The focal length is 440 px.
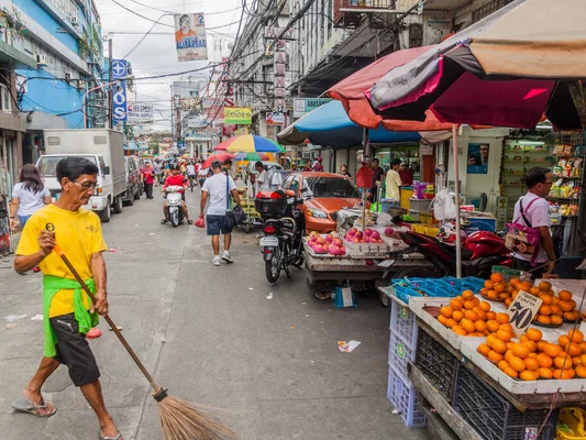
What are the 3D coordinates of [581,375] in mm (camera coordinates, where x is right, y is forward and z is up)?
(1515, 2322, -819)

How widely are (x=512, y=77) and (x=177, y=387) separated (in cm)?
355

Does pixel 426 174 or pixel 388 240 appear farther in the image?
pixel 426 174

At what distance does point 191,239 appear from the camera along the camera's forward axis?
11.4 meters

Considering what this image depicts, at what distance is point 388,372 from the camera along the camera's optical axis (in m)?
4.12

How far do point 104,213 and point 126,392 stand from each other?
36.9 ft

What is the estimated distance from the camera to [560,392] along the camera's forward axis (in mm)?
2259

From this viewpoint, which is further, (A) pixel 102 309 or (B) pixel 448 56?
(A) pixel 102 309

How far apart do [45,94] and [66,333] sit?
78.8ft

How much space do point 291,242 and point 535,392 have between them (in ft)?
18.1

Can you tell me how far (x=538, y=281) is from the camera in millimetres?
3661

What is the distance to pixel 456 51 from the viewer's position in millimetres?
2458

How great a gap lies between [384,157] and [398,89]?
54.0 feet

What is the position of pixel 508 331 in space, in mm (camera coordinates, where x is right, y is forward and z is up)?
(1311, 2685, -679)

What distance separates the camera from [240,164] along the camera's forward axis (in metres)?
29.2

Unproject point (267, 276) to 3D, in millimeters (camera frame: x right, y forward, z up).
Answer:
(-413, 7199, -925)

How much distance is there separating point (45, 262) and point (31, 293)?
4380 mm

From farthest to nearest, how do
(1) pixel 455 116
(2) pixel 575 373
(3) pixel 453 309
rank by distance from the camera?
1. (1) pixel 455 116
2. (3) pixel 453 309
3. (2) pixel 575 373

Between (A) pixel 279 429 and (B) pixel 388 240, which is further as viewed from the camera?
(B) pixel 388 240

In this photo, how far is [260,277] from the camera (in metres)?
7.75

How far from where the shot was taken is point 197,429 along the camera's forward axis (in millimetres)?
3013

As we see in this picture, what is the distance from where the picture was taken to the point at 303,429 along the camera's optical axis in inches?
132

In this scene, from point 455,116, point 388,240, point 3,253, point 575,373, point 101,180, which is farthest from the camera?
point 101,180
